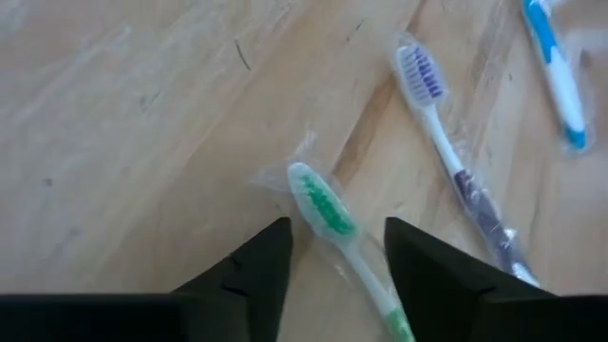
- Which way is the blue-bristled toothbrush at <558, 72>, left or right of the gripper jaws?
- Right
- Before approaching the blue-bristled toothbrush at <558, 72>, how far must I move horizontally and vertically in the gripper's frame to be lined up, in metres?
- Right 0.119 metres and up 0.051 metres
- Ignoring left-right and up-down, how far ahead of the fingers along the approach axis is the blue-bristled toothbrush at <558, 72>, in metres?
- About 0.069 metres
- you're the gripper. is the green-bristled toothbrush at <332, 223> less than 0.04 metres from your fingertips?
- Yep
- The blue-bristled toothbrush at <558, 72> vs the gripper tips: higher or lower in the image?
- Higher
